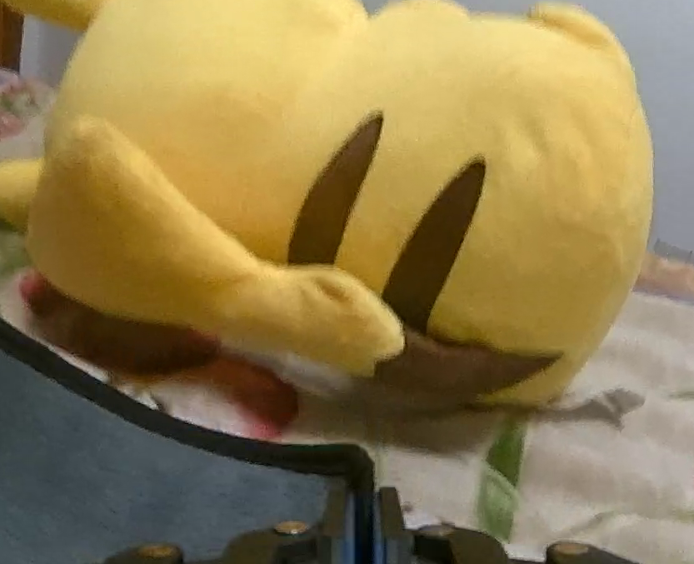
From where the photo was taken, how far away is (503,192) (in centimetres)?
28.7

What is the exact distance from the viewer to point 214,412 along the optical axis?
0.984 feet

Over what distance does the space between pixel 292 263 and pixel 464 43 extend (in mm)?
156

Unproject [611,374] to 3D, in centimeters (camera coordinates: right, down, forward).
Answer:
(19.5, 6.5, 42.4)

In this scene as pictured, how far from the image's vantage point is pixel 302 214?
1.077 ft

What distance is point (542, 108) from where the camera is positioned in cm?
28.9

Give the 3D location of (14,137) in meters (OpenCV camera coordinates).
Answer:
(-0.372, -0.172, 0.611)

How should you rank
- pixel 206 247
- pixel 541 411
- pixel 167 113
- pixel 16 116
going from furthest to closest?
pixel 16 116 > pixel 541 411 > pixel 167 113 > pixel 206 247

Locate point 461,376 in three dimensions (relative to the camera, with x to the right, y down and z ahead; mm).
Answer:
(60, 49, 315)

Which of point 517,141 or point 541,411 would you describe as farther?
point 541,411

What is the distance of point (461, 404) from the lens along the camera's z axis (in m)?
0.365

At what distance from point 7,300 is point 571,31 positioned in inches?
15.44

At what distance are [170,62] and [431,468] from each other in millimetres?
269

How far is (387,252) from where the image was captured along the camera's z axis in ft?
1.022

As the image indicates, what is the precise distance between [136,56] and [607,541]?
1.225 feet

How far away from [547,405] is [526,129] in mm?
177

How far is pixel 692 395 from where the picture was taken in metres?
0.427

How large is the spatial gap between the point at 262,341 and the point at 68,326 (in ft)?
0.445

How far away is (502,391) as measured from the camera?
0.327 m

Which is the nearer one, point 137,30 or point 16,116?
point 137,30

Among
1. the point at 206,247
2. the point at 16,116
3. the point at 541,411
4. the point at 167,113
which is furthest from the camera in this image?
the point at 16,116

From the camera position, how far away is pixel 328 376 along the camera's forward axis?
36.2cm
